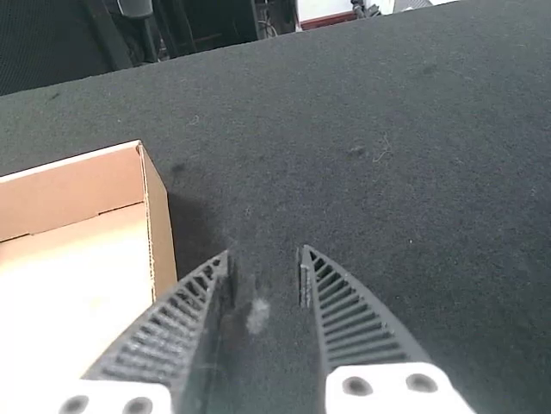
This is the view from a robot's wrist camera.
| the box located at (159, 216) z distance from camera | 0.228 m |
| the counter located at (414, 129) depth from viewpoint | 0.272 m |
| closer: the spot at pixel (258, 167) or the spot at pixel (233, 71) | the spot at pixel (258, 167) |
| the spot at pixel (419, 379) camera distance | 0.083 m |
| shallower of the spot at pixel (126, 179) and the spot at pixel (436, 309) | the spot at pixel (436, 309) |
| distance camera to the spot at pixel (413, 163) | 0.255 m |
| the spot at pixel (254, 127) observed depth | 0.300 m |
